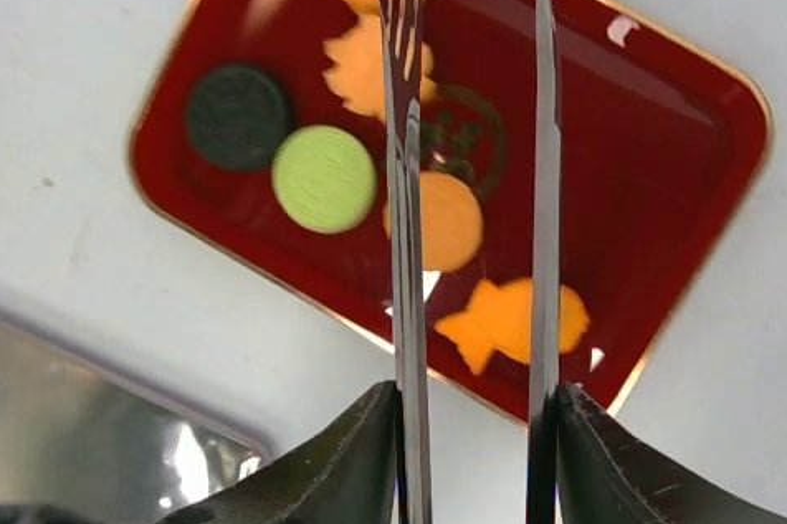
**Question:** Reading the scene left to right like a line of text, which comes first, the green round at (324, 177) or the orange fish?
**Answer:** the green round

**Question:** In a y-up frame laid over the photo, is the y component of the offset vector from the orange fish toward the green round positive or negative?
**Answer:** positive

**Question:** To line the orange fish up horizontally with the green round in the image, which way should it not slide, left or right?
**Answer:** right

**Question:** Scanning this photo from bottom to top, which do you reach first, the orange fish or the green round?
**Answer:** the orange fish

